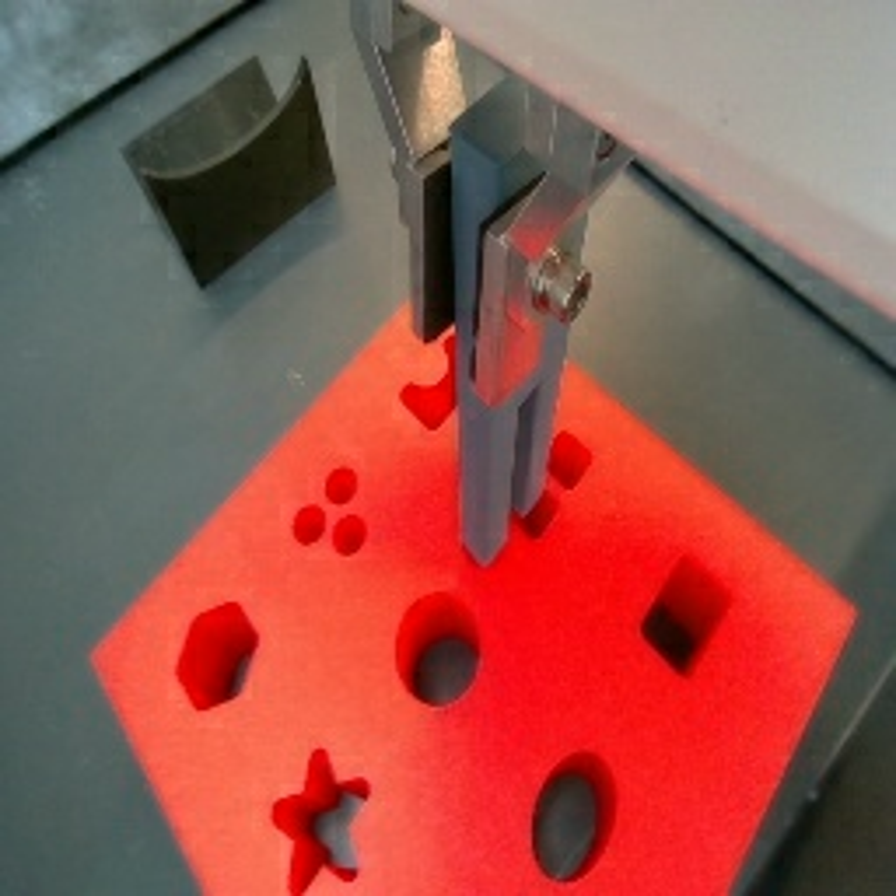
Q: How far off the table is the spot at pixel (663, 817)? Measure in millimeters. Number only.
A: 50
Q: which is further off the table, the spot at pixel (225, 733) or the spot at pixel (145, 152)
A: spot at pixel (225, 733)
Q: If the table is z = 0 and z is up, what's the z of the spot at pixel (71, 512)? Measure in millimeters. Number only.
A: 0
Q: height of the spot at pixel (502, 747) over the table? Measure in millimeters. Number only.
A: 50
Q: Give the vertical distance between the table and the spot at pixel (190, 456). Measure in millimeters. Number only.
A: 0
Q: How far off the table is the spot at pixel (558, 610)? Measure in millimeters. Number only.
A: 50
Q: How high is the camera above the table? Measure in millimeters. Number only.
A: 274
